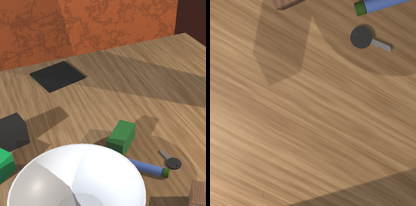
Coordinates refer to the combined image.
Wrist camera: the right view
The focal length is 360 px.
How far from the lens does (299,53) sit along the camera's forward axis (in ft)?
1.43

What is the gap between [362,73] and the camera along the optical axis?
1.419 ft

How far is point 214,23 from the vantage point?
0.44 m

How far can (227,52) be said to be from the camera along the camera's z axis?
447 mm

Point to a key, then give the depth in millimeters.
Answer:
[366, 39], 419 millimeters

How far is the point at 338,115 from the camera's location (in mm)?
449
